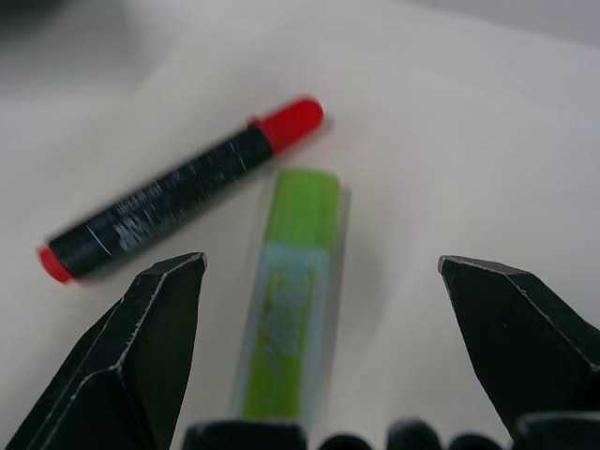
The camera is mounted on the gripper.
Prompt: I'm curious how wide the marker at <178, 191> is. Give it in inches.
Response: Best guess: 0.8 inches.

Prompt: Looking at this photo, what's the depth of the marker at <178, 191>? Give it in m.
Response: 0.146 meters or so.

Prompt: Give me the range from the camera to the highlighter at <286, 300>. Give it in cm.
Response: It's 13.0 centimeters away.

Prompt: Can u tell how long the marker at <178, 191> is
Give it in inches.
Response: 5.1 inches, roughly.

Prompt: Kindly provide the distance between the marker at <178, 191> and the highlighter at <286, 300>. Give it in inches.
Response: That's roughly 2.4 inches.

